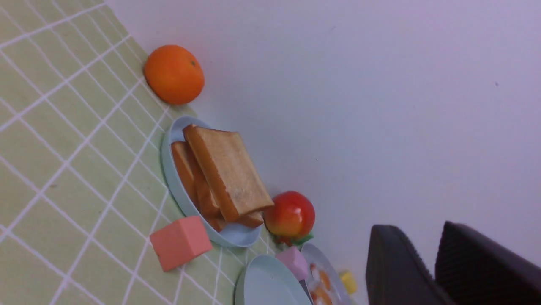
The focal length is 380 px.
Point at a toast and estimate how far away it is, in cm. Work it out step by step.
Pixel: (228, 168)
Edges: (209, 128), (250, 213)
Size in the image = √((250 − 209)² + (213 − 128)²) = 94 px
Physical size ≈ 11.1 cm
Depth = focal length × physical size ÷ size in the image = 380 × 11.1 ÷ 94 = 44.9 cm
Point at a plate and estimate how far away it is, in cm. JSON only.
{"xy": [237, 235], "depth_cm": 48.0}
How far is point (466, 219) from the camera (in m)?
0.688
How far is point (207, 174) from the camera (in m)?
0.420
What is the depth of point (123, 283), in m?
0.288
